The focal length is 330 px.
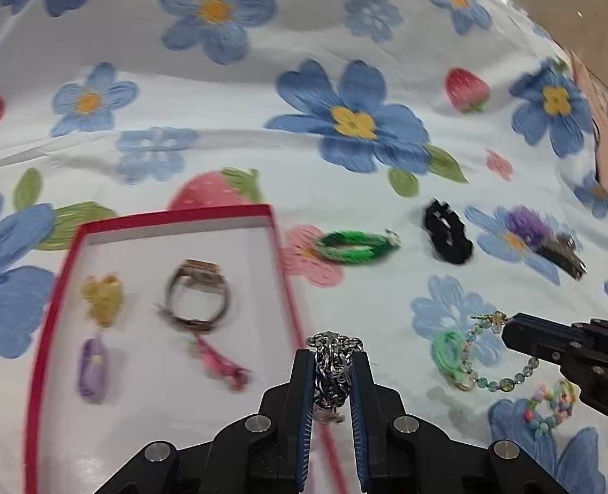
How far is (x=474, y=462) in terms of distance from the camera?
0.060 m

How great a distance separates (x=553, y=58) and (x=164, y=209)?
3.002ft

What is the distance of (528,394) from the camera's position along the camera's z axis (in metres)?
0.232

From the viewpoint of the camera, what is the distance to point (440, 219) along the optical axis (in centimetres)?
37.8

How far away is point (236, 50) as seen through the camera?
0.443 m

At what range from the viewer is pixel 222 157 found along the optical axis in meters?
0.410

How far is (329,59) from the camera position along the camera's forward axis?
19.89 inches

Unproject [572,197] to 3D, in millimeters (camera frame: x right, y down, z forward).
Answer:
(591, -127, 550)

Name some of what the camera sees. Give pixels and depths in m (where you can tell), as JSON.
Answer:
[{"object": "green hair tie", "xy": [447, 353]}, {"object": "red-edged tray", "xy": [280, 281]}, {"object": "pink clip", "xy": [217, 362], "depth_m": 0.222}, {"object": "silver chain", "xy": [331, 377]}, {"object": "black scrunchie", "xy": [447, 232], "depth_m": 0.358}, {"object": "green braided band", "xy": [355, 245]}]

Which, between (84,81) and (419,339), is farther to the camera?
(84,81)

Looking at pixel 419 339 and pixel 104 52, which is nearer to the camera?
pixel 419 339

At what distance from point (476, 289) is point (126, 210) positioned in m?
0.412

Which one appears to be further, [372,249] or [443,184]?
[443,184]

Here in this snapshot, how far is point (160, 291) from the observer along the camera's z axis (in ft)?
0.910

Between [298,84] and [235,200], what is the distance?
0.268m

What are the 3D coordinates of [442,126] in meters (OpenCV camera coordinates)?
(0.266, -0.242, 0.578)

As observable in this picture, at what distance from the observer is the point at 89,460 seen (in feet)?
0.516

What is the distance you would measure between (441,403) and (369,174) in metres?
0.304
